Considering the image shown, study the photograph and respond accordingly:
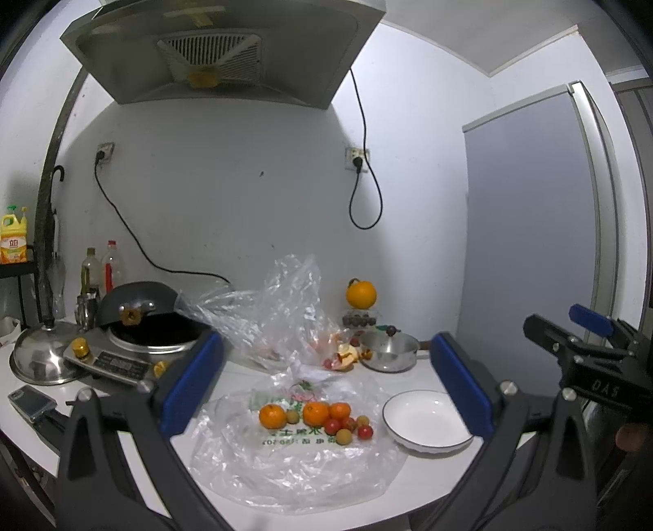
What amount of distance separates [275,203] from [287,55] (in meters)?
0.485

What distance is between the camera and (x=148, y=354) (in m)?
0.356

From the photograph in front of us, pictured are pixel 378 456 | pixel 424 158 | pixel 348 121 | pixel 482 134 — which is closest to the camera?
pixel 378 456

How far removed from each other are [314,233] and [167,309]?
51.4 centimetres

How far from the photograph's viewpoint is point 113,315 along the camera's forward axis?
1.345 ft

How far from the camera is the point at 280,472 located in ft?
0.782

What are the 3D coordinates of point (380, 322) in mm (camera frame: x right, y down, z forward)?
(212, 219, 903)

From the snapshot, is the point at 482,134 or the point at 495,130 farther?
the point at 482,134

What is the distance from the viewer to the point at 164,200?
694 mm

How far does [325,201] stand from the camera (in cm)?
82.9

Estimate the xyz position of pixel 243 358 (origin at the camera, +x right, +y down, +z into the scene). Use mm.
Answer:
(-208, 243, 587)

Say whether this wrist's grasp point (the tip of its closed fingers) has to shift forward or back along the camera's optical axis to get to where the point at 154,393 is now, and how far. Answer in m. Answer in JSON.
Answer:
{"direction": "back", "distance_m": 0.069}

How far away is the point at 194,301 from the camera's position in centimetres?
54.6

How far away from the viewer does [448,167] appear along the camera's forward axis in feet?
3.125

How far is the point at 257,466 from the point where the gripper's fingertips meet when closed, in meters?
0.273

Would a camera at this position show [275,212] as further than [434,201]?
No

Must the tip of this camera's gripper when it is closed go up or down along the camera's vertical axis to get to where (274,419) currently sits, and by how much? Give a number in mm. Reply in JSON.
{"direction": "down", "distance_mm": 208}

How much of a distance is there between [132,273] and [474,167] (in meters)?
1.225

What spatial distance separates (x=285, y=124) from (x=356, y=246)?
0.505 m

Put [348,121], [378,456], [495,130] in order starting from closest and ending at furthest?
[378,456]
[495,130]
[348,121]

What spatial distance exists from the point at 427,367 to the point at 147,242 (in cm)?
94.9

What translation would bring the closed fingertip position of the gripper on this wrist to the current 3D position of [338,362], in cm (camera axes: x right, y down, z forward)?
(3.3, 19.9, 43.1)

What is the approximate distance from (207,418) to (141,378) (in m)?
0.132

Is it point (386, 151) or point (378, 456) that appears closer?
point (378, 456)

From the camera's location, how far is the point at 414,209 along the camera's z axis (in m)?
0.915

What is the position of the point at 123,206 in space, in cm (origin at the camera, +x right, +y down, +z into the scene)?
(-70.4, -20.1, 65.1)

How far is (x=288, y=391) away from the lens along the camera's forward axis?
0.421 metres
